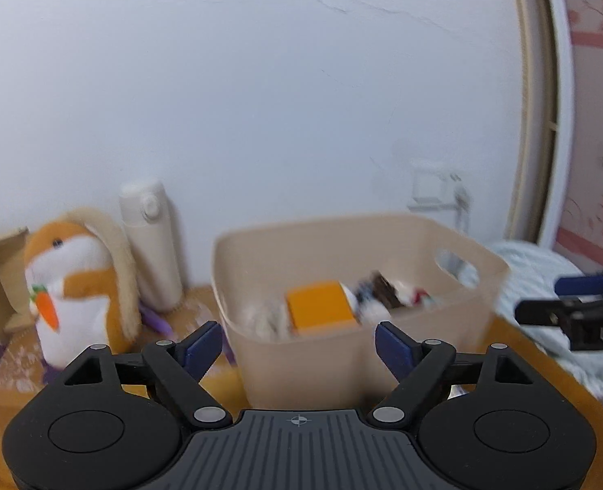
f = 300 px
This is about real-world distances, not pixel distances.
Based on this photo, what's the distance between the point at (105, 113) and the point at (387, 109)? 0.436 metres
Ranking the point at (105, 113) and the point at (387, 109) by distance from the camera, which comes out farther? the point at (387, 109)
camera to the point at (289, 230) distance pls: 0.374 metres
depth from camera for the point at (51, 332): 0.222 metres
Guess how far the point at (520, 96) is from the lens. 0.552 metres
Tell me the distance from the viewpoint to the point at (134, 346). 0.321 metres
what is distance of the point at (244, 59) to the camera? 0.362 metres
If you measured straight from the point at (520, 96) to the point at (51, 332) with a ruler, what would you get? 0.993 metres
